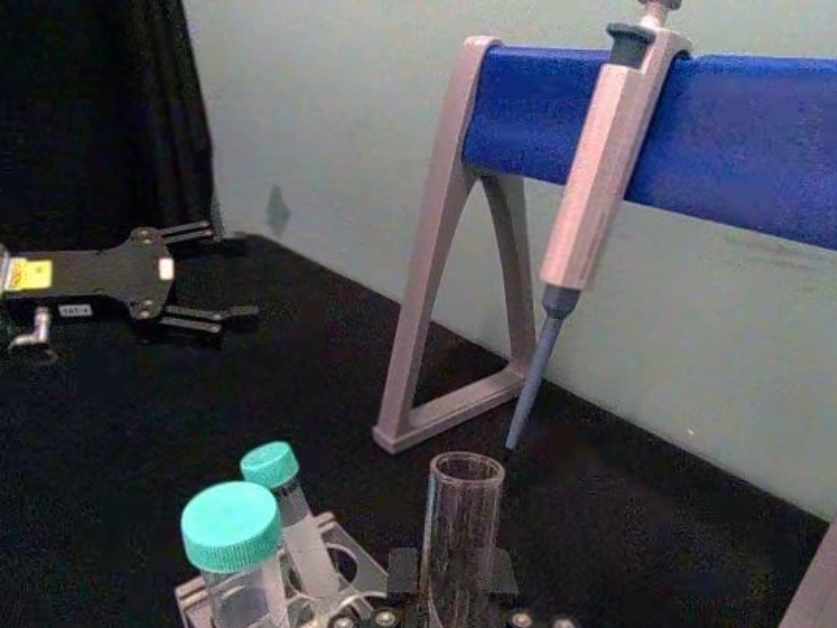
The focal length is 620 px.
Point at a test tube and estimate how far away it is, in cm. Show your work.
Location: (472, 529)
Opposite edges: (422, 567), (490, 573)
Span in the image = √((490 - 422)² + (573 - 567)²) = 68 px
Real span ≈ 1.6 cm
Distance from the camera = focal length · real span / span in the image = 620 · 1.6 / 68 = 14.6 cm
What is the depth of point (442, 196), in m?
0.392
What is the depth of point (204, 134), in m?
0.949
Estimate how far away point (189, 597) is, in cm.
24.7
